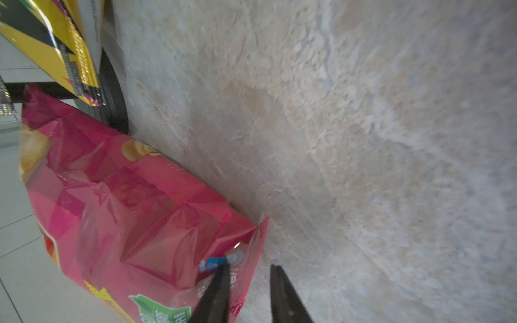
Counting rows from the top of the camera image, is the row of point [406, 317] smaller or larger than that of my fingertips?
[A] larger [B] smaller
A
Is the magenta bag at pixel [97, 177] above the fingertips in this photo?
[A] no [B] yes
B
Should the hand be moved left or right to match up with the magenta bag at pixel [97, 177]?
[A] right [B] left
B
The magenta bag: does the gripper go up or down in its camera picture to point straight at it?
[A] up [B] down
A
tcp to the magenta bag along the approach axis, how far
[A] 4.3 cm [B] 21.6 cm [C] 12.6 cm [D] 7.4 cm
A
